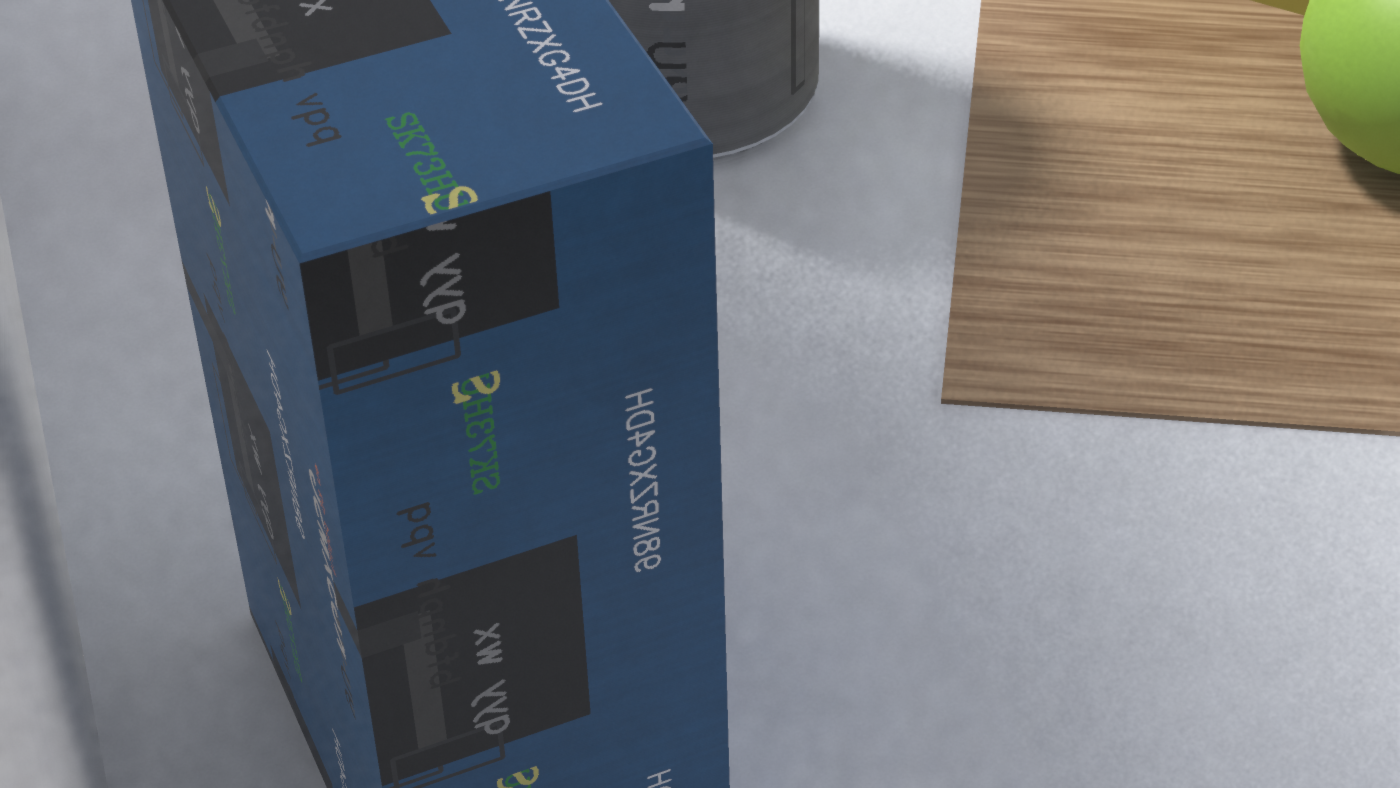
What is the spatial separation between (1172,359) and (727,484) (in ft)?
0.330

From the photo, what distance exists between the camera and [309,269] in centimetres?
37.7

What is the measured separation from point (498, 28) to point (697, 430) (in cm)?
6.8

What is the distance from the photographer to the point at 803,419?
58.9cm

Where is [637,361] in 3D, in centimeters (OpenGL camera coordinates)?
(-0.9, 0.5, -41.3)

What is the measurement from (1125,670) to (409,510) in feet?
0.584

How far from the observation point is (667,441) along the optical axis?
0.426 metres

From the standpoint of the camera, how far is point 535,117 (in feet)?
1.300

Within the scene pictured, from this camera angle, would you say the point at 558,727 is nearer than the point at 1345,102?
Yes

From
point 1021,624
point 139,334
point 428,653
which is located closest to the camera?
point 428,653

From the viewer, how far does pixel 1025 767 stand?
20.45 inches

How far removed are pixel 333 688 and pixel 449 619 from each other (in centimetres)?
4.6

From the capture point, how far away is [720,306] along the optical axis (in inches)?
24.25

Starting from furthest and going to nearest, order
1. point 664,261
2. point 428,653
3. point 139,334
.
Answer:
point 139,334
point 428,653
point 664,261

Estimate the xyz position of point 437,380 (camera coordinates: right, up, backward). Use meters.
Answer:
(-0.037, 0.002, -0.399)

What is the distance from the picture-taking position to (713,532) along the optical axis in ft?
1.456

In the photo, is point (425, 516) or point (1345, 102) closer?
point (425, 516)

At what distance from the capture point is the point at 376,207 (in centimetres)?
38.2

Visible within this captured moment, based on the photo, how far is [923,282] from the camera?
0.620 meters

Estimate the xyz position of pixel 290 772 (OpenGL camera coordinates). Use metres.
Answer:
(-0.076, -0.070, -0.523)

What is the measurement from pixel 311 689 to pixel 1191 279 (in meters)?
0.226

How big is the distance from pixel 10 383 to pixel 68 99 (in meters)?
0.207
